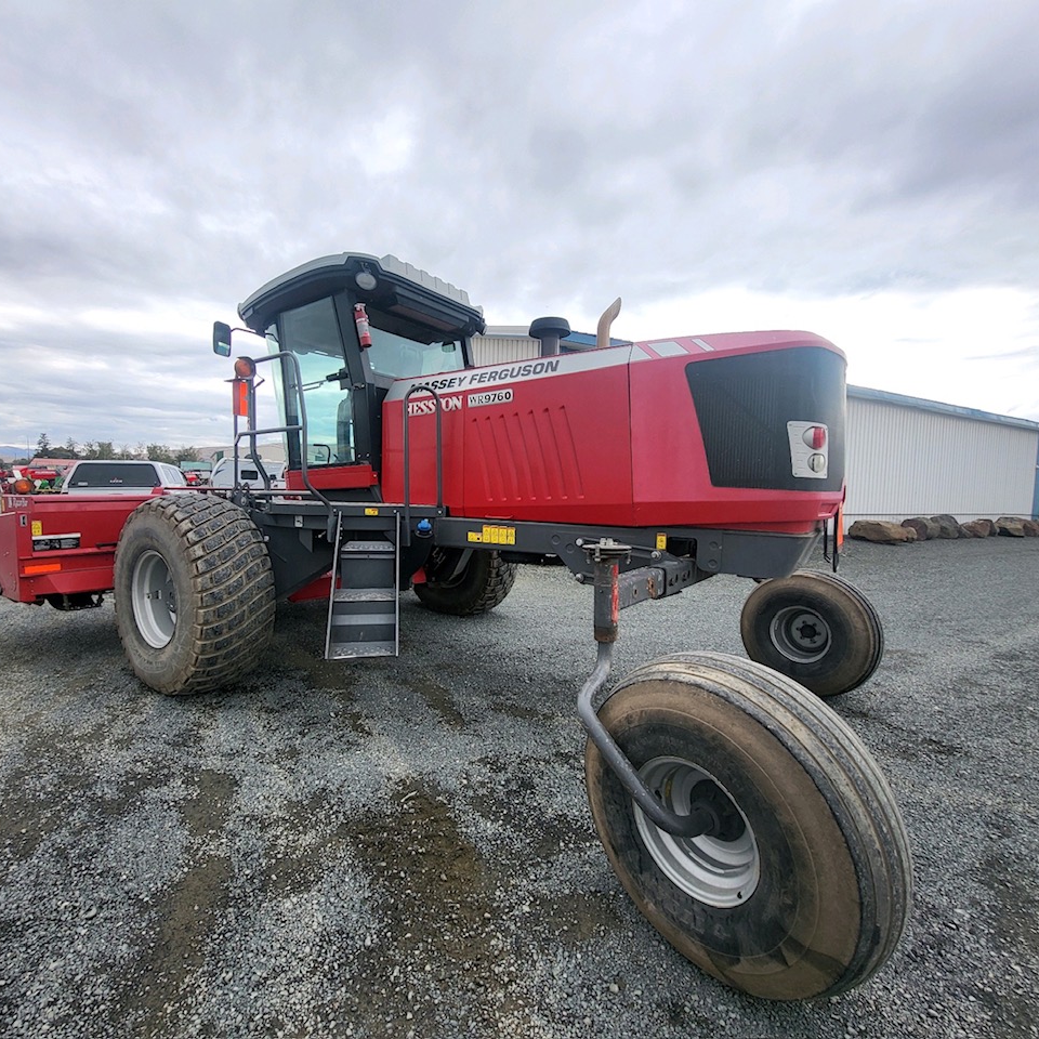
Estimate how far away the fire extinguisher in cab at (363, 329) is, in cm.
381.2
